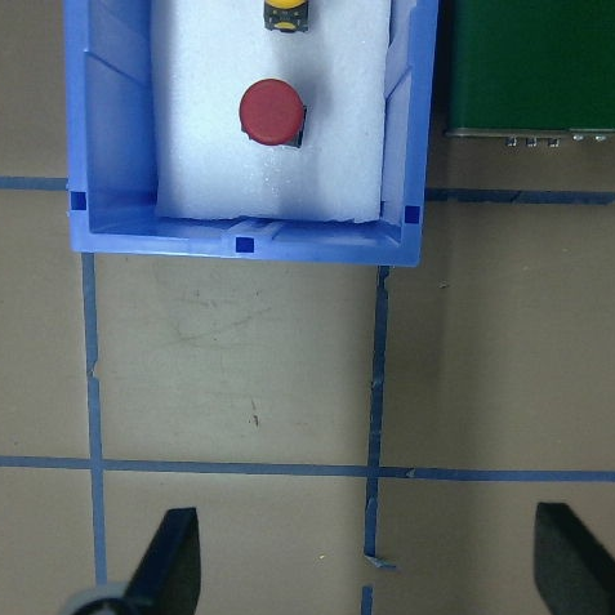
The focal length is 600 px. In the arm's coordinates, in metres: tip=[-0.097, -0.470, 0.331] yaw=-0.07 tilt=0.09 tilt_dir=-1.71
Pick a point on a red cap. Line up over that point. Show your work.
Red cap: at (271, 110)
Spot straight below the gripper: (334, 305)
Offset right in the picture ≈ -0.040 m
Offset up in the picture ≈ 0.139 m
Picture right, in the arm's axes = (cos(yaw), sin(yaw)) = (cos(-0.07), sin(-0.07)) = (0.998, -0.070)
Picture up, in the arm's axes = (-sin(yaw), cos(yaw)) = (0.070, 0.998)
Move = offset right × picture right + offset up × picture up = -0.040 × (0.998, -0.070) + 0.139 × (0.070, 0.998) = (-0.030, 0.142) m
Goal = tip + move = (-0.097, -0.470) + (-0.030, 0.142) = (-0.127, -0.328) m
Length of the move = √((-0.030)² + 0.142²) = 0.145 m
Already lined up (within 0.02 m)? 0.145 ≥ 0.02, so no
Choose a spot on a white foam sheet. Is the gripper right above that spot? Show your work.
White foam sheet: at (214, 50)
Spot straight below the gripper: (334, 305)
Offset right in the picture ≈ -0.084 m
Offset up in the picture ≈ 0.189 m
Picture right, in the arm's axes = (cos(yaw), sin(yaw)) = (cos(-0.07), sin(-0.07)) = (0.998, -0.070)
Picture up, in the arm's axes = (-sin(yaw), cos(yaw)) = (0.070, 0.998)
Move = offset right × picture right + offset up × picture up = -0.084 × (0.998, -0.070) + 0.189 × (0.070, 0.998) = (-0.071, 0.195) m
Goal = tip + move = (-0.097, -0.470) + (-0.071, 0.195) = (-0.168, -0.275) m
Length of the move = √((-0.071)² + 0.195²) = 0.208 m
Lined up (within 0.02 m)? 0.208 ≥ 0.02, so no
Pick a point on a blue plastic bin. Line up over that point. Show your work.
Blue plastic bin: at (111, 141)
Spot straight below the gripper: (334, 305)
Offset right in the picture ≈ -0.138 m
Offset up in the picture ≈ 0.122 m
Picture right, in the arm's axes = (cos(yaw), sin(yaw)) = (cos(-0.07), sin(-0.07)) = (0.998, -0.070)
Picture up, in the arm's axes = (-sin(yaw), cos(yaw)) = (0.070, 0.998)
Move = offset right × picture right + offset up × picture up = -0.138 × (0.998, -0.070) + 0.122 × (0.070, 0.998) = (-0.129, 0.131) m
Goal = tip + move = (-0.097, -0.470) + (-0.129, 0.131) = (-0.226, -0.339) m
Length of the move = √((-0.129)² + 0.131²) = 0.184 m
Already lined up (within 0.02 m)? 0.184 ≥ 0.02, so no
